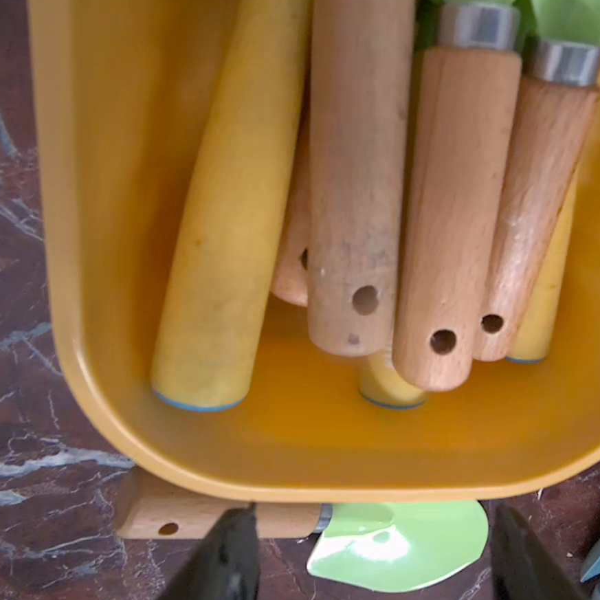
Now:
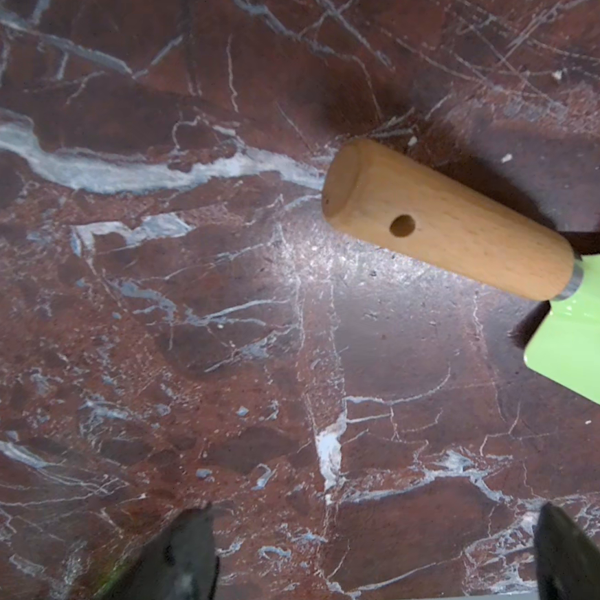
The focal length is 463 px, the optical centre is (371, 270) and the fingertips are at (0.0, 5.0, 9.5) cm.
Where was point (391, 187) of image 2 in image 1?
[156, 509]
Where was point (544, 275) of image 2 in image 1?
[292, 531]
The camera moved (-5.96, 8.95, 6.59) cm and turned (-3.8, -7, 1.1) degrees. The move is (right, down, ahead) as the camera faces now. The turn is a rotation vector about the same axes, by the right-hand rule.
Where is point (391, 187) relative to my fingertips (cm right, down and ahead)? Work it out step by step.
Same point in image 1: (156, 509)
Lens distortion: small, but non-square pixels can throw off triangulation
Depth by eye ≈ 11.3 cm
Right of the camera = (x − centre x) × depth ÷ focal length = (391 − 371) × 11.3 ÷ 463 = 0.5 cm
Down from the camera = (y − centre y) × depth ÷ focal length = (187 − 270) × 11.3 ÷ 463 = -2.0 cm
Offset = (right, down, depth) − fingertips = (0.5, -2.0, 11.3) − (0.0, 5.0, 9.5) = (0.5, -7.0, 1.8) cm
Between the fingers? no
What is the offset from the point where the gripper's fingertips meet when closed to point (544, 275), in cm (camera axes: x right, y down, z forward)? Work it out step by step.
Same point in image 1: (292, 531)
Lens distortion: small, but non-square pixels can throw off triangulation
Depth by eye ≈ 14.0 cm
Right of the camera = (x − centre x) × depth ÷ focal length = (544 − 371) × 14.0 ÷ 463 = 5.2 cm
Down from the camera = (y − centre y) × depth ÷ focal length = (275 − 270) × 14.0 ÷ 463 = 0.2 cm
Offset = (right, down, depth) − fingertips = (5.2, 0.2, 14.0) − (0.0, 5.0, 9.5) = (5.2, -4.8, 4.5) cm
Between the fingers? no
